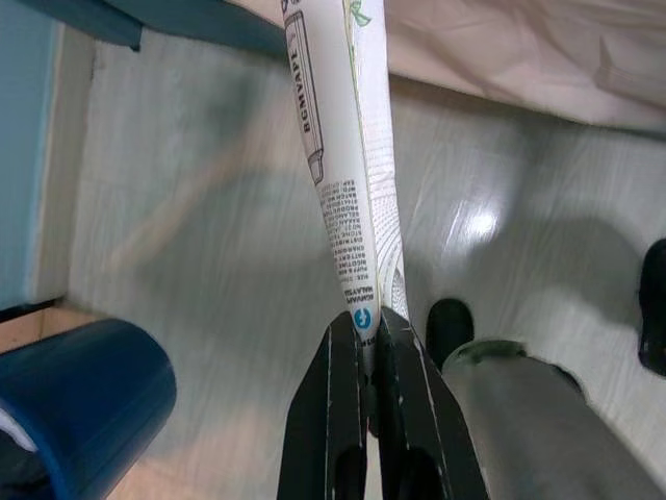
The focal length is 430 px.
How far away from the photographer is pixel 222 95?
642 mm

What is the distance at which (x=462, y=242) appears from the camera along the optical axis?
60.5cm

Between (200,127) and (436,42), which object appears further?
(200,127)

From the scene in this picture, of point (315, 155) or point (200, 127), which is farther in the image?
point (200, 127)

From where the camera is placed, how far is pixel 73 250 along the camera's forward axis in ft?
2.34

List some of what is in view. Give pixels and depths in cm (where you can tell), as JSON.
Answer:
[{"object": "blue round container", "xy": [77, 401]}, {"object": "flat white printed wrapper", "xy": [350, 145], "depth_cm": 9.5}]

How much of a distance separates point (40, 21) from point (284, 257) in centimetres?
45.2

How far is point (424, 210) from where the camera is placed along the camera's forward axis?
1.998 feet

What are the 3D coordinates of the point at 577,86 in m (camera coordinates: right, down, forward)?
(0.181, -0.122, 0.314)

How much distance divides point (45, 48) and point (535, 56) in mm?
620

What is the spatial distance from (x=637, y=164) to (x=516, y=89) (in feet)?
1.12

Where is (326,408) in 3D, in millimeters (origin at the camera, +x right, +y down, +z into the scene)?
(-2, 27, 72)

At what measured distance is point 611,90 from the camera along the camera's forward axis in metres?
0.31

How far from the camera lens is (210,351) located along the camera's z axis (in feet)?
2.28

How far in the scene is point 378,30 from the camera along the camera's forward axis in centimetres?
10.2

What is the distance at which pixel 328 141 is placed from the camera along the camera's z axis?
95 mm

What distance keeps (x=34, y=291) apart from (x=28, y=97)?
0.986ft

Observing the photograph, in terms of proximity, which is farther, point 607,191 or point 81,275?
point 81,275
